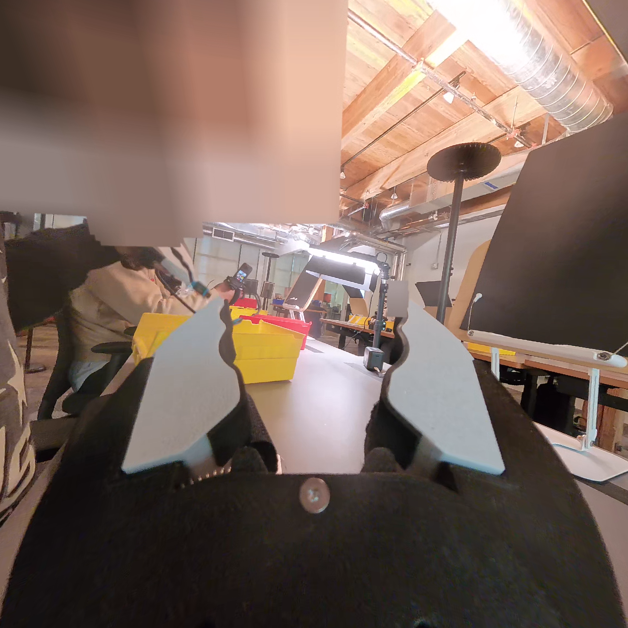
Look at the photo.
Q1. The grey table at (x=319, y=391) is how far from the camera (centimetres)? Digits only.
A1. 53.9

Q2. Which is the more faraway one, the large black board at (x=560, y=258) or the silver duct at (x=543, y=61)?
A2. silver duct

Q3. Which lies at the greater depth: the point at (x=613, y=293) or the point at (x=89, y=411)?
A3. point at (x=613, y=293)

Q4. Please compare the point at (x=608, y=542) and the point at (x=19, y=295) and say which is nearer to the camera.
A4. point at (x=608, y=542)

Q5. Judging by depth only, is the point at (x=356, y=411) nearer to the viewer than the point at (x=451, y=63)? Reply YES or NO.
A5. YES

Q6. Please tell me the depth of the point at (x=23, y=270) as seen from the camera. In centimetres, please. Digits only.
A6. 35.8

